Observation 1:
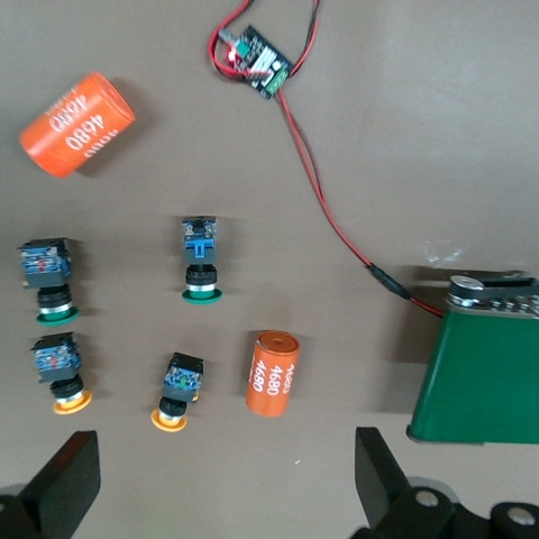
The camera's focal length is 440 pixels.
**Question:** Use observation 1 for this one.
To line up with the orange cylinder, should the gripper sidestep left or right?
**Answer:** Left.

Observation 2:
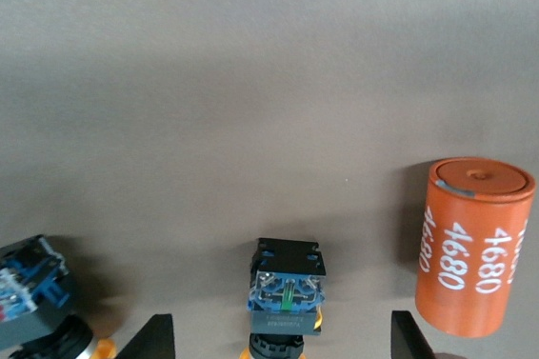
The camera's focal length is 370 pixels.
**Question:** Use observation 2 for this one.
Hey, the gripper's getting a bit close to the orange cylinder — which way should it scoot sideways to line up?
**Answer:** Right.

